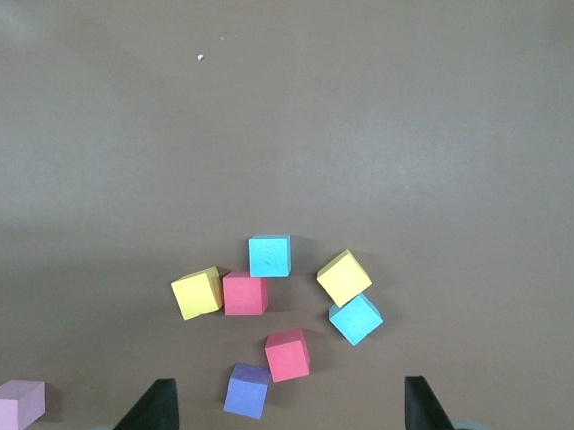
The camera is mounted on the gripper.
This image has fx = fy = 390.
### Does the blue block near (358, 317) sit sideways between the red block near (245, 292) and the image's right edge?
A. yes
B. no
A

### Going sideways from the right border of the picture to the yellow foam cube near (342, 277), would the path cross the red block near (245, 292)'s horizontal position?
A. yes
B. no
B

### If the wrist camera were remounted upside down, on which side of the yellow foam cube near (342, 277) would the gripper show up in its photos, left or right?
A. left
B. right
B

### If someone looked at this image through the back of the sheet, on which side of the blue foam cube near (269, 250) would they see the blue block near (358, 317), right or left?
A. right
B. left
B

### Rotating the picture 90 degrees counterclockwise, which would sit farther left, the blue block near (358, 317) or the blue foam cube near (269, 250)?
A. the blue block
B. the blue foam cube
B

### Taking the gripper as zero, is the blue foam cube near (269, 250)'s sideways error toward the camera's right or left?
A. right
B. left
B

